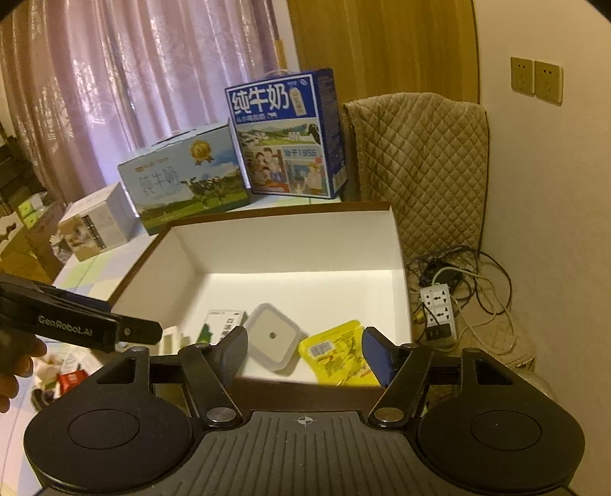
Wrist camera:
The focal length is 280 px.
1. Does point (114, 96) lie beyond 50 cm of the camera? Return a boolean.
true
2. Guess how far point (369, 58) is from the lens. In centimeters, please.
54 cm
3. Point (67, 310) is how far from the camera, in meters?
0.12 m
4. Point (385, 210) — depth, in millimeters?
350 mm
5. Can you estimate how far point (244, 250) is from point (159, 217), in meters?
0.33 m
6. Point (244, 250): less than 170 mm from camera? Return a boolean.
false
